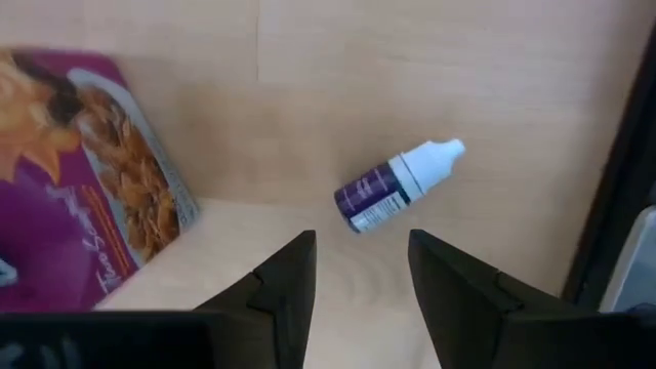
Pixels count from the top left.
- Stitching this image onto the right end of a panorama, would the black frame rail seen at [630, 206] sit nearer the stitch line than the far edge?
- No.
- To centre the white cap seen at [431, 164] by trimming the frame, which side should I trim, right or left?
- Left.
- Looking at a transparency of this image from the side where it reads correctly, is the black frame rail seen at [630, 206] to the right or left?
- Right.
